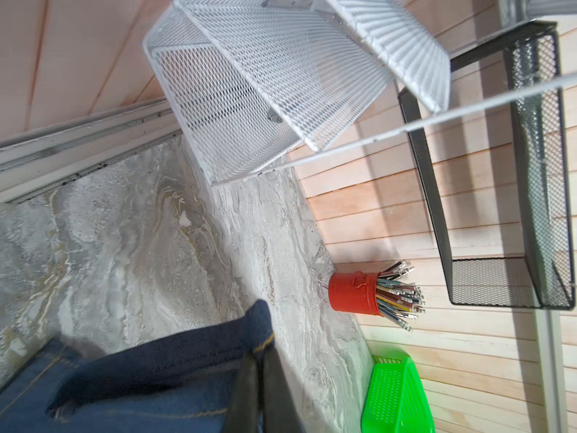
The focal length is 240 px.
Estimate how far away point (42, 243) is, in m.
0.239
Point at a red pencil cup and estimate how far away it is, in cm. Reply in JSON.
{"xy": [351, 287], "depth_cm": 57.2}
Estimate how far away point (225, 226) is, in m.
0.405
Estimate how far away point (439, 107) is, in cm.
11.7
